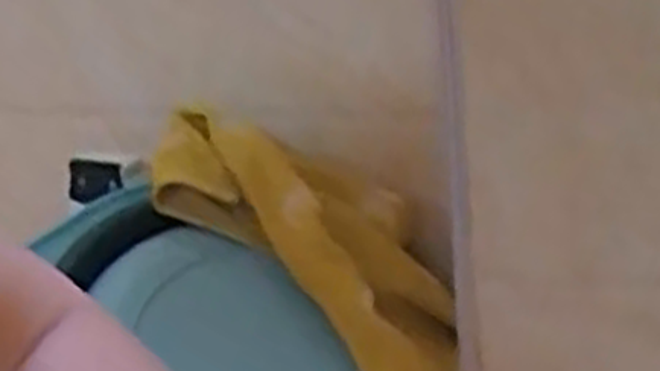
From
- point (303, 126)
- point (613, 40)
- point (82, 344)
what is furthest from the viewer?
point (303, 126)

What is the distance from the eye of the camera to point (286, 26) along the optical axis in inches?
37.11

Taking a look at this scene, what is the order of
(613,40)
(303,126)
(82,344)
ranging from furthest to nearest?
(303,126), (613,40), (82,344)

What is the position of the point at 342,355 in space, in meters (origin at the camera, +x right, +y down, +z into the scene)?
(0.010, 0.125, 0.890)

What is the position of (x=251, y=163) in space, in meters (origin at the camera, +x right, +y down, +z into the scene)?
(-0.057, -0.016, 0.896)

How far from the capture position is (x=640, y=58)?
0.658m

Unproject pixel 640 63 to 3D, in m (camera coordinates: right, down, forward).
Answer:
(0.167, -0.065, 0.662)

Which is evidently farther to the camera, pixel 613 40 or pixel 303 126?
pixel 303 126

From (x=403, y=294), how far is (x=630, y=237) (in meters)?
0.265

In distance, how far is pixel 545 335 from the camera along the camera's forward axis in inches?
29.29

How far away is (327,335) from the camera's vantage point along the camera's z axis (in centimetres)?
88.9

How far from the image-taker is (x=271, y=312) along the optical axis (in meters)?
0.898

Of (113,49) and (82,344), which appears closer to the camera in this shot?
(82,344)

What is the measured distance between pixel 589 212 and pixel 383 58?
26.0 cm

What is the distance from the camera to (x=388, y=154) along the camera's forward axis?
37.32 inches

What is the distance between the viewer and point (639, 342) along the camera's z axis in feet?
2.380

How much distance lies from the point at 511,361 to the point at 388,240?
21.1cm

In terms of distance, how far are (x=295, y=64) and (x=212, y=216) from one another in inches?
5.66

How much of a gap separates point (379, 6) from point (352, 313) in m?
0.224

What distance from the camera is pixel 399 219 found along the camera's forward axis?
0.967 metres

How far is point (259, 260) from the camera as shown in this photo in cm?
89.2

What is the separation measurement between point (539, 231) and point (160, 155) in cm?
30.7
